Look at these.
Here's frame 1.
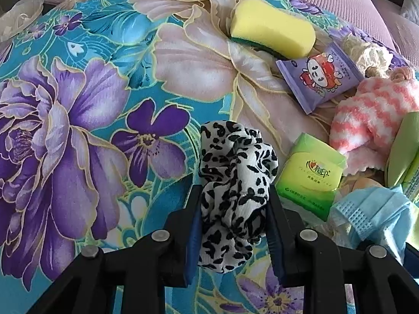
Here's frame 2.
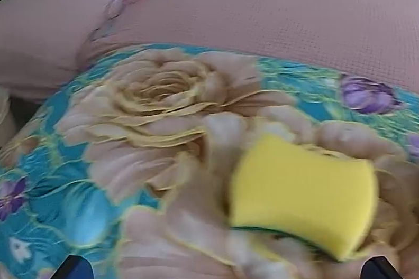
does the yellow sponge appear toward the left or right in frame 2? right
